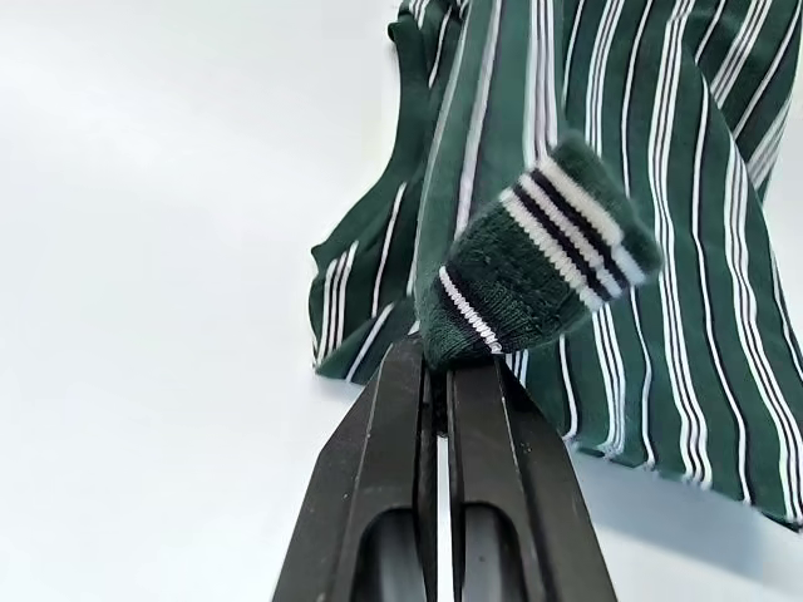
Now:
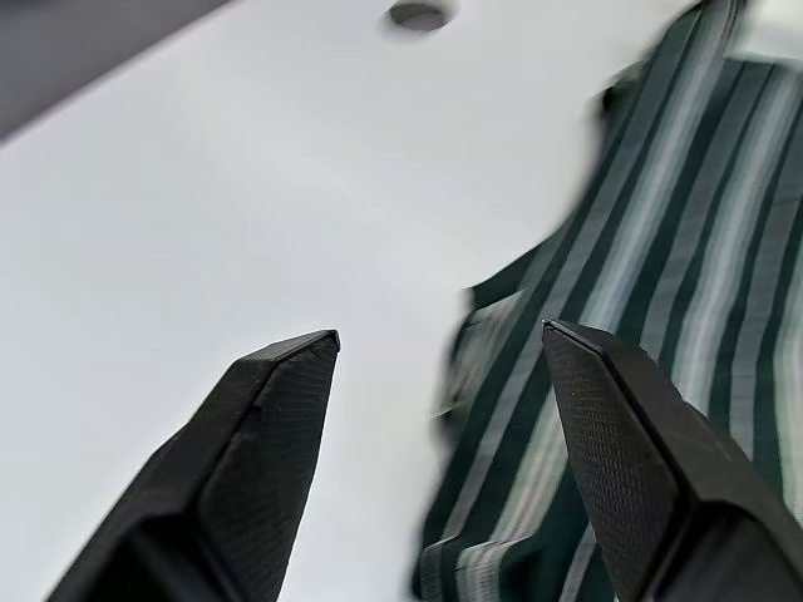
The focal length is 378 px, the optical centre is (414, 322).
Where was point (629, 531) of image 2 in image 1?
on the gripper
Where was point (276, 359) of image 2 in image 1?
on the gripper
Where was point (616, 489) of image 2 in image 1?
on the gripper
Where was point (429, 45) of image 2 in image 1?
out of view
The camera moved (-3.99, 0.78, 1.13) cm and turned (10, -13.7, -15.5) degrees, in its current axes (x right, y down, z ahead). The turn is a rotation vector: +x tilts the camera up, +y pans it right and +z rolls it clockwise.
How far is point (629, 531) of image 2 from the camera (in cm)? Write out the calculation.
Same point in image 1: it moves with the camera, so can't triangulate
Depth by eye ≈ 6.4 cm
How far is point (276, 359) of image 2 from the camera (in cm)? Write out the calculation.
Same point in image 1: it moves with the camera, so can't triangulate
Depth by eye ≈ 7.3 cm
